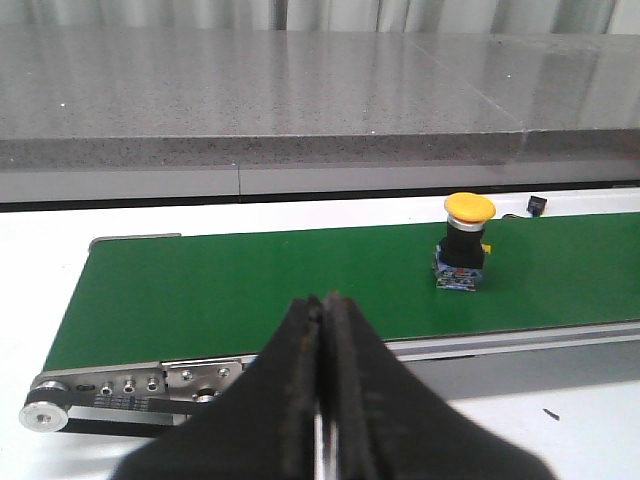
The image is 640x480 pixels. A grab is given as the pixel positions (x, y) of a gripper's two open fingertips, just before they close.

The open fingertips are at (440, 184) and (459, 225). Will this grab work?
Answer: No

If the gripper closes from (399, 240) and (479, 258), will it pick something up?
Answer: No

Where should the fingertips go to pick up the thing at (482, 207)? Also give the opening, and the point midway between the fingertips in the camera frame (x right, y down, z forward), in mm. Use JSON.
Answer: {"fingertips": [[425, 228], [502, 244]], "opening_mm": 61, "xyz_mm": [114, 15, 394]}

